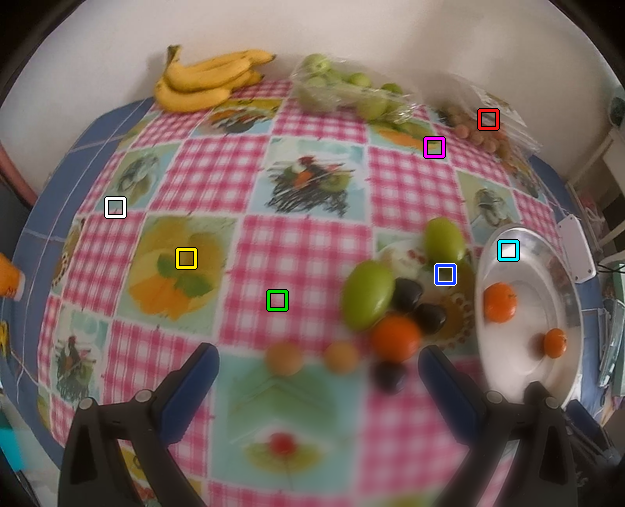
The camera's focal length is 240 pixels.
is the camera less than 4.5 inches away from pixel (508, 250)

no

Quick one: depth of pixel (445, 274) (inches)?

8

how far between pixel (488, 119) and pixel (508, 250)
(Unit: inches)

8

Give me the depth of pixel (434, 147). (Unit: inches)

11

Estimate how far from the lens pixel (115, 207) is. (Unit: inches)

9

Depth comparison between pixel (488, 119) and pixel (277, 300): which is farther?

pixel (488, 119)

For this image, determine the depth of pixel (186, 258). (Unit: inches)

8

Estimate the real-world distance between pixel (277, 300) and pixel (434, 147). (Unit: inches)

12

